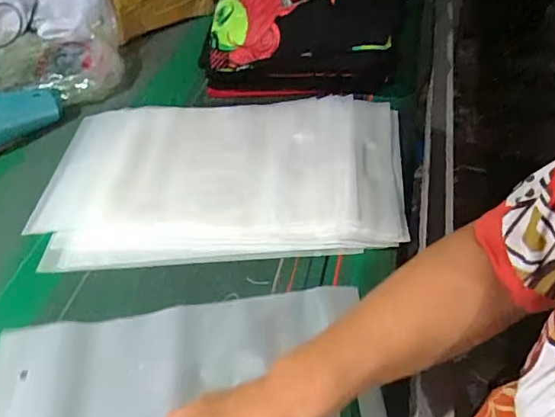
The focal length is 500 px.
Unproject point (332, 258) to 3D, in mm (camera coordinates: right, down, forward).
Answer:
(61, 55, 560)

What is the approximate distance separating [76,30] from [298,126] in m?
0.47

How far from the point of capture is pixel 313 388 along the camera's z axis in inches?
13.81

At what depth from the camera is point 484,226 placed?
14.94 inches

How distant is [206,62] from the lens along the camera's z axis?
2.491 ft

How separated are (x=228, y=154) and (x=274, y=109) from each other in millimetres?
115

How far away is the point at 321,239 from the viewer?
1.848ft

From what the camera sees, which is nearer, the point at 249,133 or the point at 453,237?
the point at 453,237

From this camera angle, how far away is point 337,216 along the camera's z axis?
58.1 centimetres

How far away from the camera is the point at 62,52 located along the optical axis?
2.788 feet

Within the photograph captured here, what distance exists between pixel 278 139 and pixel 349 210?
0.16m

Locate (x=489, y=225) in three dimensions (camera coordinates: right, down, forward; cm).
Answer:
(15.7, 1.2, 37.4)

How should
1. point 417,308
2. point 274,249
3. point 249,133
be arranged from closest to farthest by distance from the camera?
point 417,308 < point 274,249 < point 249,133

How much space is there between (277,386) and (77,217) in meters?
0.37

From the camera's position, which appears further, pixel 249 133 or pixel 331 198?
pixel 249 133

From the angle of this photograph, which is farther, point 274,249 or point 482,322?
point 274,249

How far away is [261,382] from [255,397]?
0.043 feet

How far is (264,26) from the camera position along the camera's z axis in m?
0.73

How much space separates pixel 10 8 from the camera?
0.90 metres

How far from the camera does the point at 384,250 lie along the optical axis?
55.8cm

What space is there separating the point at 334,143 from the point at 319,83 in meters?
0.17

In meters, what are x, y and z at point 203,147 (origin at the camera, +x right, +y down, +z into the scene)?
(-0.101, -0.083, 0.681)

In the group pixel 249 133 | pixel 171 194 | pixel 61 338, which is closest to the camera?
pixel 61 338
